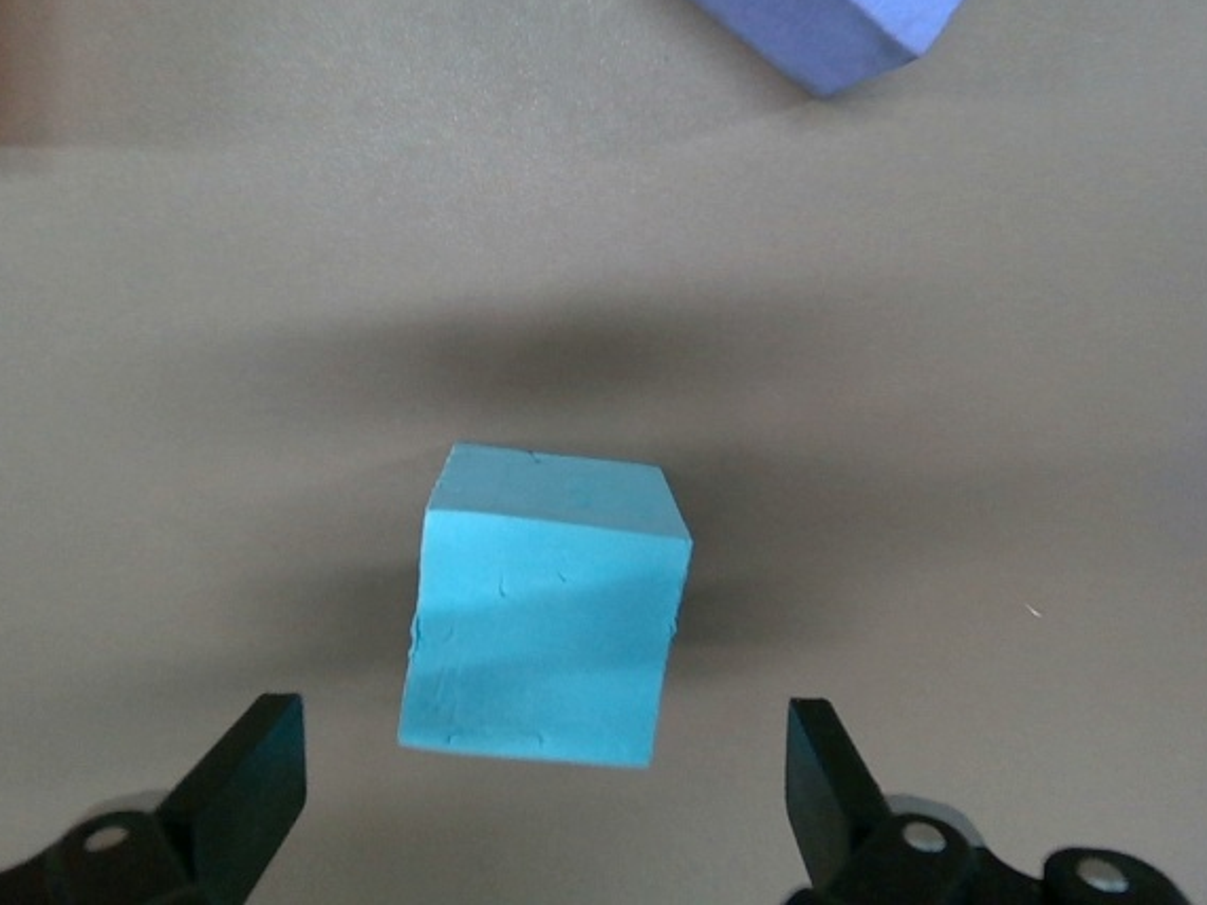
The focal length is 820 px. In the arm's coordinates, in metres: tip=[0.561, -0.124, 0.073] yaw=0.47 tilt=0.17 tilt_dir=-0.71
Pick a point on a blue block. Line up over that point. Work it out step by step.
Blue block: at (554, 557)
Going straight down, the gripper lands at: (548, 651)
Offset right in the picture ~ 0.002 m
Offset up in the picture ~ 0.022 m
Picture right, in the arm's axes = (cos(yaw), sin(yaw)) = (cos(0.47), sin(0.47)) = (0.892, 0.453)
Picture up, in the arm's axes = (-sin(yaw), cos(yaw)) = (-0.453, 0.892)
Move = offset right * picture right + offset up * picture up = 0.002 * (0.892, 0.453) + 0.022 * (-0.453, 0.892) = (-0.008, 0.021) m
New position = tip + move = (0.561, -0.124) + (-0.008, 0.021) = (0.553, -0.103) m
Length of the move = sqrt((-0.008)**2 + 0.021**2) = 0.022 m
Lined up before moving (within 0.02 m)? 0.022 >= 0.02, so no
